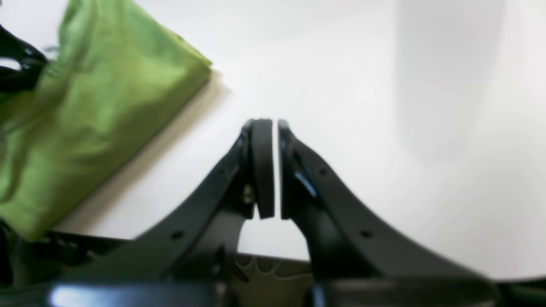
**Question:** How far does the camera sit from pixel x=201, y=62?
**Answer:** Approximately 231 mm.

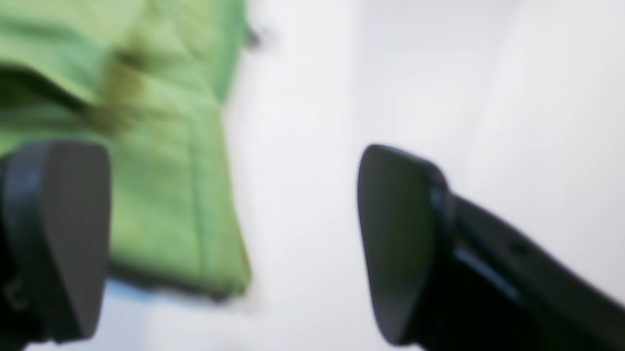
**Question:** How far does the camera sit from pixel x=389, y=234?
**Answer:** Approximately 92 mm.

